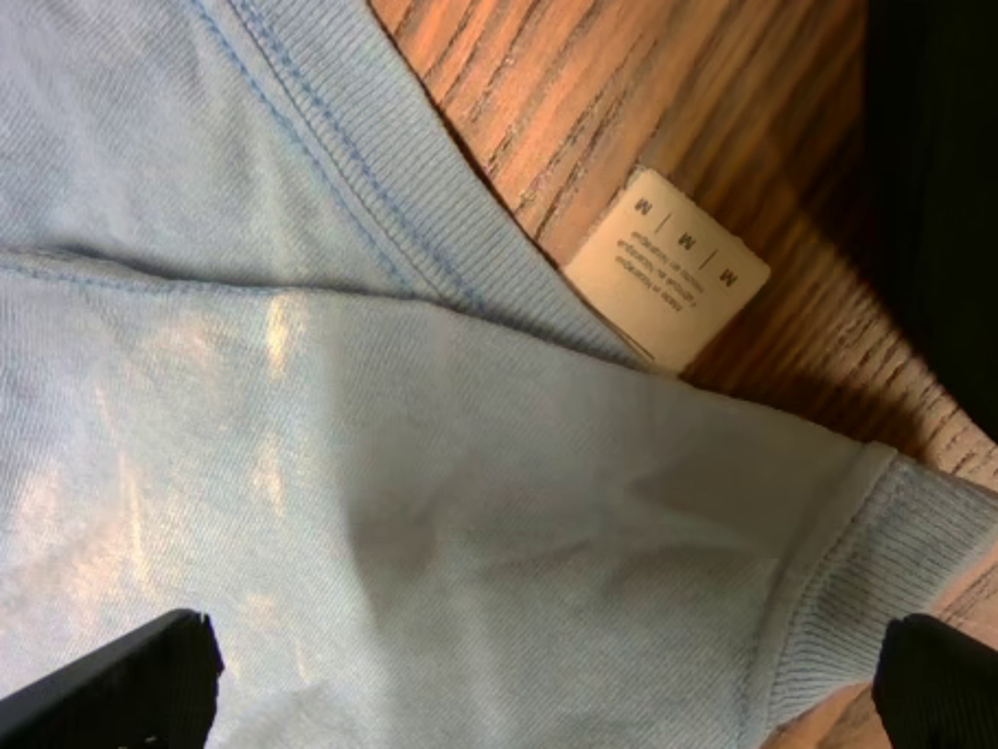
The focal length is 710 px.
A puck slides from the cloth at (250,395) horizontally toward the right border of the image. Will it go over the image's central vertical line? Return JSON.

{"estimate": "yes"}

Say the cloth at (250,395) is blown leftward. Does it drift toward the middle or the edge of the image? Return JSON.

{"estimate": "the edge"}

